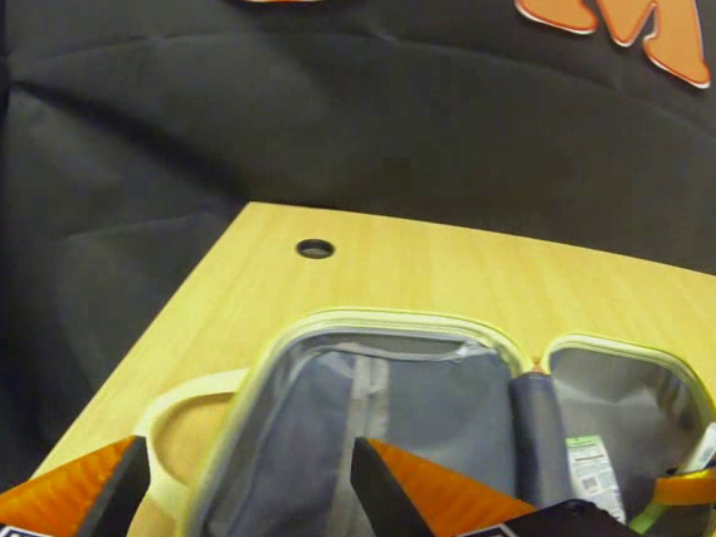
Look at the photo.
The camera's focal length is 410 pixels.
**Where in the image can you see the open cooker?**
I can't tell, because I don't see any open cooker.

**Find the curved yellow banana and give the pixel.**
No curved yellow banana in view, so I can't say.

